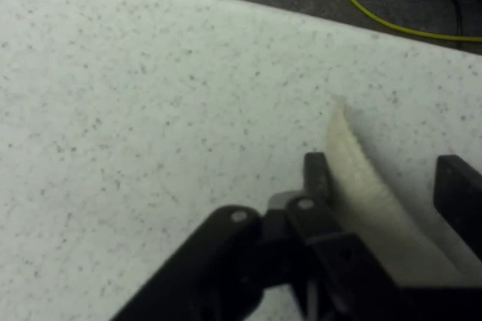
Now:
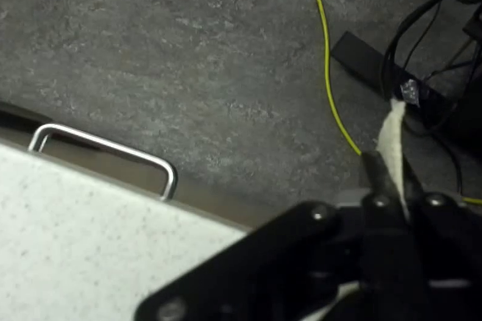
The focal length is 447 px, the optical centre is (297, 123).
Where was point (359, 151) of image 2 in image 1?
[355, 1]
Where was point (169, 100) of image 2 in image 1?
out of view
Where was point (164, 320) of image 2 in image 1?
on the gripper
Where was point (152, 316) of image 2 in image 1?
on the gripper
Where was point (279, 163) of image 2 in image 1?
hidden
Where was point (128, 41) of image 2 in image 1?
out of view
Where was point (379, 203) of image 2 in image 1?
on the gripper
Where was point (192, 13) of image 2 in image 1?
out of view
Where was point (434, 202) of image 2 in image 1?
on the gripper
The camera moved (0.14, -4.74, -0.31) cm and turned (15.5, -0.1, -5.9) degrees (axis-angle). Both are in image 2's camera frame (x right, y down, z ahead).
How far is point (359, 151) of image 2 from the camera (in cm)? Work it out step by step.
In image 1: (355, 1)
Lens distortion: small
Without the rotation = (355, 1) rotated by (-15.5, 0.1, 5.9) degrees = (360, 131)
Disparity in y = 131 − 151 = -20 px
Pixels from centre = 131 − 123 = 8 px
Depth = (focal length × move down − pixels from centre × move ahead) / disparity = (447 × (-4.74) − 8 × (-0.31)) / (-20) = (-2118.78 − (-2.48)) / (-20) = -2116.3 / (-20) = 105.8 cm
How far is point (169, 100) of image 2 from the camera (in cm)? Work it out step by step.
In image 1: out of view, so can't triangulate
Depth by eye ≈ 110.0 cm
